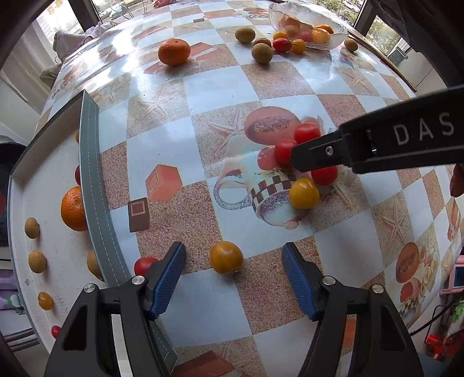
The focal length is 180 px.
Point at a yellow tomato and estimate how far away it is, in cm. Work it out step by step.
Location: (226, 257)
Opposite edges: (209, 257), (243, 257)
Span in pixels = 243 - 209 = 34 px
Physical span ≈ 2.1 cm
Depth = focal length × physical span / span in pixels = 180 × 2.1 / 34 = 11.1 cm
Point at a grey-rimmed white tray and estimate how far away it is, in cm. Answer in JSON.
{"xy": [90, 162], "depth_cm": 11.4}
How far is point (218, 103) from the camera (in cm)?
14.8
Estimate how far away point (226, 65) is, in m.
0.162
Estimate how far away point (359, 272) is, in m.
0.114
